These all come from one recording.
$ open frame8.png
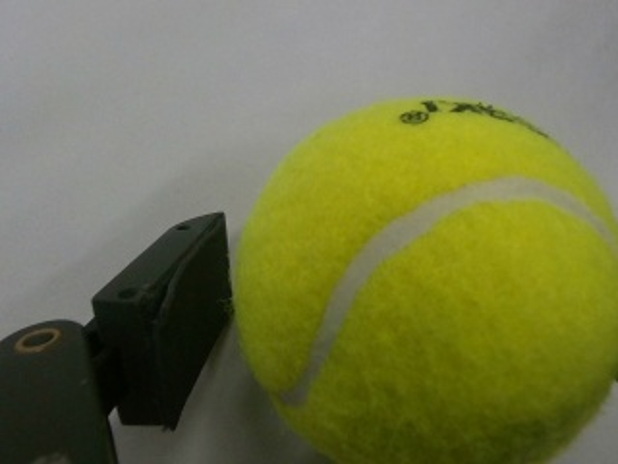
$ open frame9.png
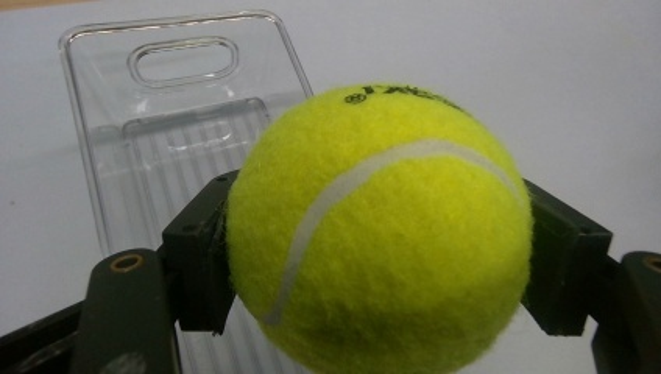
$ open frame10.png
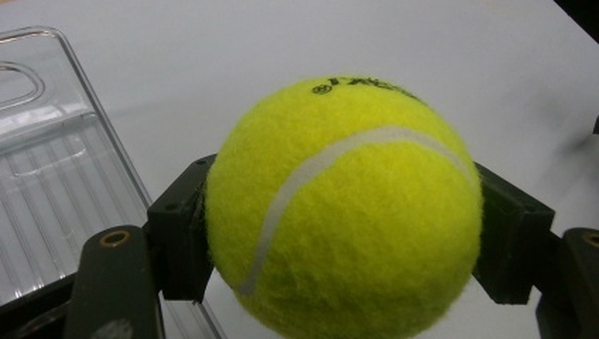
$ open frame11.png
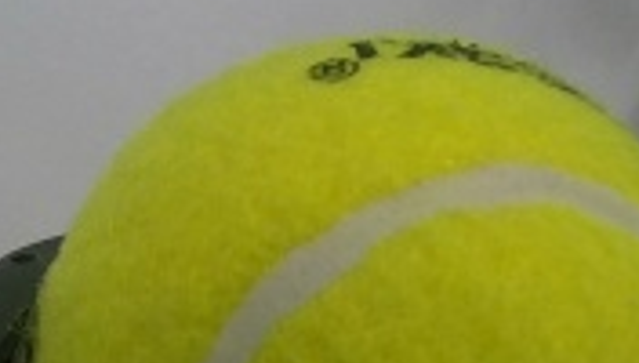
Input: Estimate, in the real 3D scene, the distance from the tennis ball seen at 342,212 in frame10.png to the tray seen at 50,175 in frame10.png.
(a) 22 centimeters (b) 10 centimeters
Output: a
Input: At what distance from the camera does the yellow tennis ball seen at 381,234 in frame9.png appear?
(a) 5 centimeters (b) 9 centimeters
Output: a
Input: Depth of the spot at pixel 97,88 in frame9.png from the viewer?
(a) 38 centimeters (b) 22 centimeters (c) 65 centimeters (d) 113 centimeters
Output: b
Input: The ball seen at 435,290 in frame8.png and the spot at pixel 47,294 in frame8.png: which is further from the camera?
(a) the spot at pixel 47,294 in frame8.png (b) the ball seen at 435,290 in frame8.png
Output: a
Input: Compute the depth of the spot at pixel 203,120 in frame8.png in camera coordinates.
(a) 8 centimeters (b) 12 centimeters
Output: b
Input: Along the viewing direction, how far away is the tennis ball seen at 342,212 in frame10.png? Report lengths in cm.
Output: 5 centimeters
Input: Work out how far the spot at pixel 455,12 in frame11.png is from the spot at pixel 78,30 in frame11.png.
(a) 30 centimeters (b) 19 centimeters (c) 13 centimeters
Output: c
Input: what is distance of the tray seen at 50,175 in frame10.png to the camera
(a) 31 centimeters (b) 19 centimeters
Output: b
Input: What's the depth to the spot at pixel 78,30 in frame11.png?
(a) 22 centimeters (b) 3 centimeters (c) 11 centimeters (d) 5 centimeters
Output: a
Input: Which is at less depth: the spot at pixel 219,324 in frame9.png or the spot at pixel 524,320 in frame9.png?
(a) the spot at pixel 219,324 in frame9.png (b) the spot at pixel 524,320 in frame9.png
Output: a
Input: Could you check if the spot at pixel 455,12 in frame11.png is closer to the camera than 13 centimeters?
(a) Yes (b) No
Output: b
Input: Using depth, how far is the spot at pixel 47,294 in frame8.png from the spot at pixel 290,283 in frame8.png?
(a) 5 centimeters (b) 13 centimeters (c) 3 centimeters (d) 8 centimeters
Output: d
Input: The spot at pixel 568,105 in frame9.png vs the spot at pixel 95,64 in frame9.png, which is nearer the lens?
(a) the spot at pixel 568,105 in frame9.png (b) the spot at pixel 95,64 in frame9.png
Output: b
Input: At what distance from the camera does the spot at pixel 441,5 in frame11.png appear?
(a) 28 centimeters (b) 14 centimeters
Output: a
